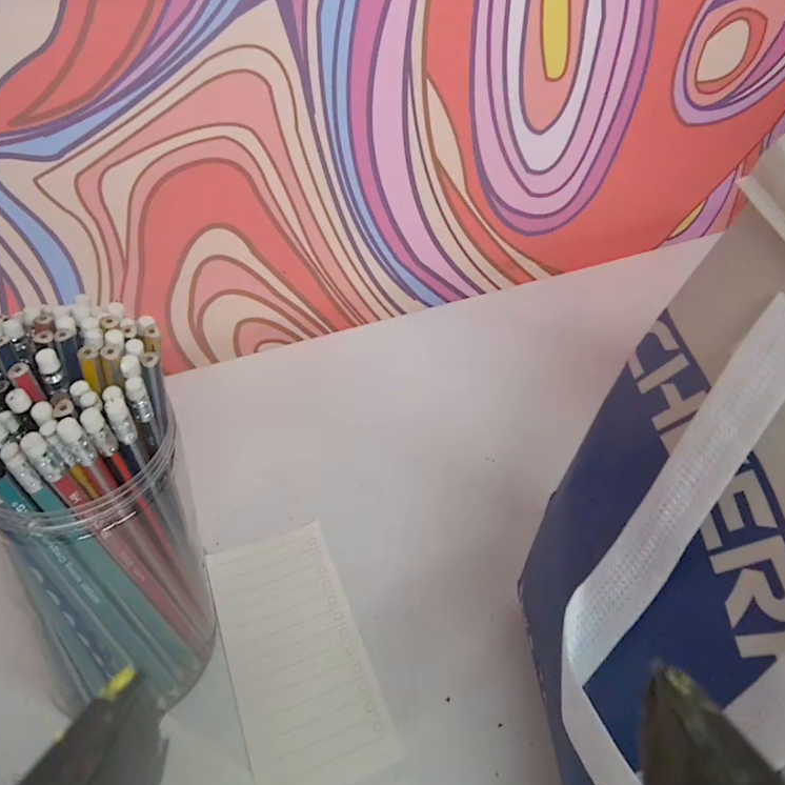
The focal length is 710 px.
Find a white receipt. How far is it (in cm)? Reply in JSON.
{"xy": [321, 737], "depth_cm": 34.6}
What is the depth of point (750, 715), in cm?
20.4
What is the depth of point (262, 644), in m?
0.382
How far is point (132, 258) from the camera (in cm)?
51.0
